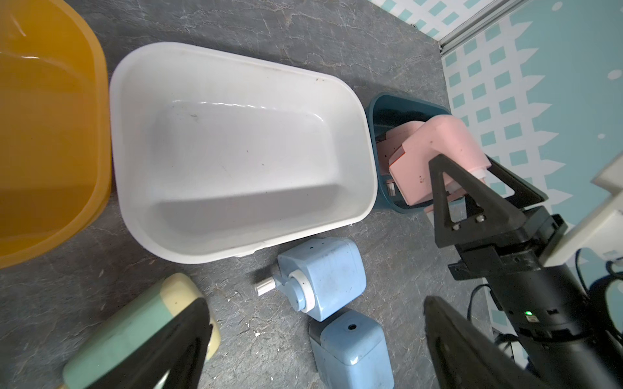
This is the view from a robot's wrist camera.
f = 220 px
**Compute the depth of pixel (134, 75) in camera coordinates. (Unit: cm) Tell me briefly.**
The distance between the lens and pixel (134, 75) is 15.9cm.

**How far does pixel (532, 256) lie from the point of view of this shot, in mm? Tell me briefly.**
Pixel (532, 256) sits 162mm from the camera.

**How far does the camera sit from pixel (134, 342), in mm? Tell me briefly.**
Pixel (134, 342) sits 124mm from the camera.

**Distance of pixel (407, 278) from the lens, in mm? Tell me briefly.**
The range from the camera to pixel (407, 278) is 372mm.

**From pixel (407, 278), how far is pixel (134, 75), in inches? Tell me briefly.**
A string stretched from pixel (407, 278) to pixel (134, 75) would measure 16.7in.

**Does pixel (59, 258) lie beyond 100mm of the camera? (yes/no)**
yes

